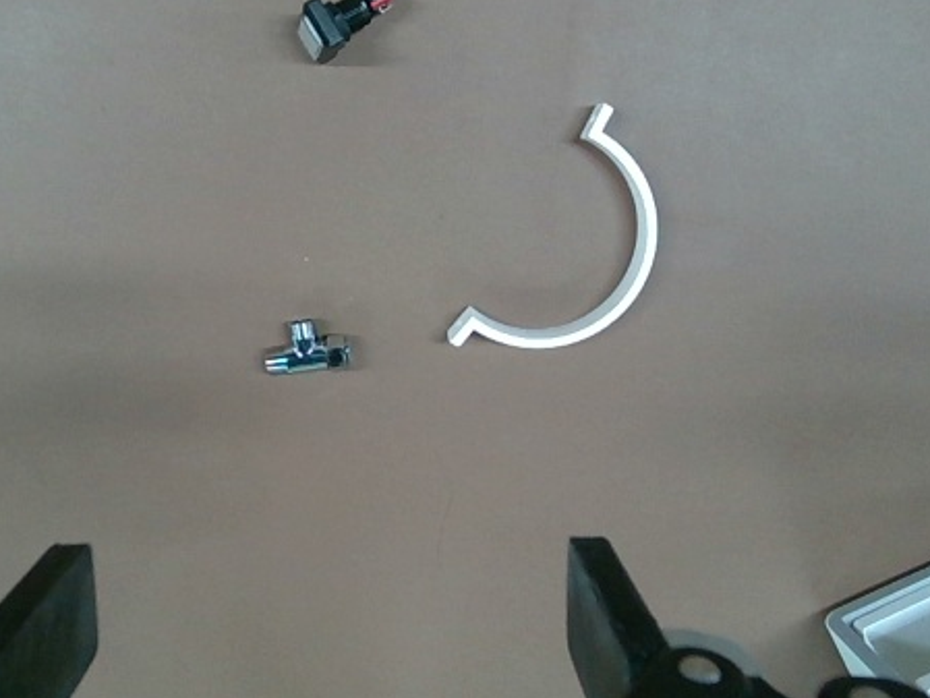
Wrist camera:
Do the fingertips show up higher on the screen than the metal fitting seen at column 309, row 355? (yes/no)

no

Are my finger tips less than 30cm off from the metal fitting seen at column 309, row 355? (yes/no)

no

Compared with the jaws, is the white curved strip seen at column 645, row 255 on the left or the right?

right

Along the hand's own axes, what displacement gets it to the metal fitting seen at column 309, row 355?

left: 4.3cm, then down: 4.2cm, then forward: 39.4cm

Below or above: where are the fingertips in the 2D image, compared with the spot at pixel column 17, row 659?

above

